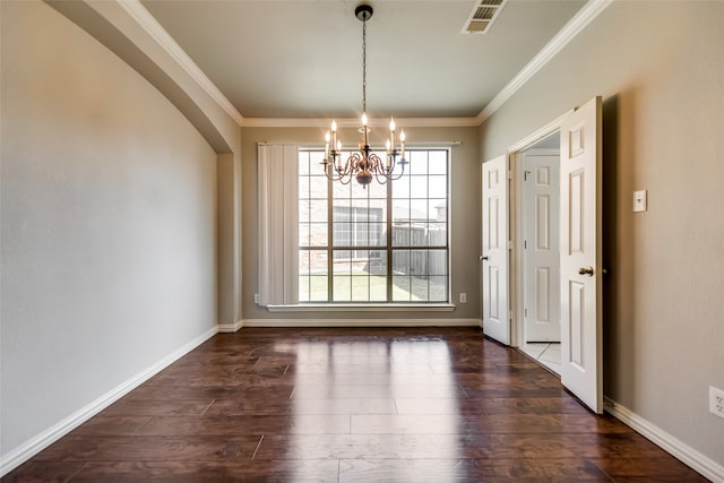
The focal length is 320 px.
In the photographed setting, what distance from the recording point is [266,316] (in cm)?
414

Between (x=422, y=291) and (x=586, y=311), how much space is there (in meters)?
2.31

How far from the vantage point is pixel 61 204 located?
1.85 metres

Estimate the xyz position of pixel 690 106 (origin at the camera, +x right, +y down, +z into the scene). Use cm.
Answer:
(159, -65, 157)

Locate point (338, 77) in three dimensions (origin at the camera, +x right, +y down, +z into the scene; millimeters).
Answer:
(-215, -1519, 2998)

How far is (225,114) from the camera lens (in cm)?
364

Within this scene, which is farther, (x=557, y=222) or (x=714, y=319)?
(x=557, y=222)

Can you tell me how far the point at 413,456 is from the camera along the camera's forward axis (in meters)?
1.65

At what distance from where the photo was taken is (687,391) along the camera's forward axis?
5.21 feet

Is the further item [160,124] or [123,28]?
[160,124]

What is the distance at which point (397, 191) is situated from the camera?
4277 millimetres

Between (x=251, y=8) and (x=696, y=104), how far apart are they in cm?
255

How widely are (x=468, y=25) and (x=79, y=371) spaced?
3.41 m

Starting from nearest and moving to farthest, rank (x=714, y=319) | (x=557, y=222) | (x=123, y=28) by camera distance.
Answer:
(x=714, y=319) < (x=123, y=28) < (x=557, y=222)

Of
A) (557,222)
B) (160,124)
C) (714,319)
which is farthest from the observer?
(557,222)

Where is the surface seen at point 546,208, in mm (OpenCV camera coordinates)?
(2046, -363, 3582)

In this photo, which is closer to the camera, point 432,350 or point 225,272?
point 432,350

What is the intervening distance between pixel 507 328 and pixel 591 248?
5.11 ft

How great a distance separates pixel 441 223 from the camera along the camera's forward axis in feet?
14.1

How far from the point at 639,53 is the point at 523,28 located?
0.82m

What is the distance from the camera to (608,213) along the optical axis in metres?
2.07

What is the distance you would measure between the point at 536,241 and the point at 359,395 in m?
2.59

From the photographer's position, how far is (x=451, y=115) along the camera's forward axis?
13.1ft
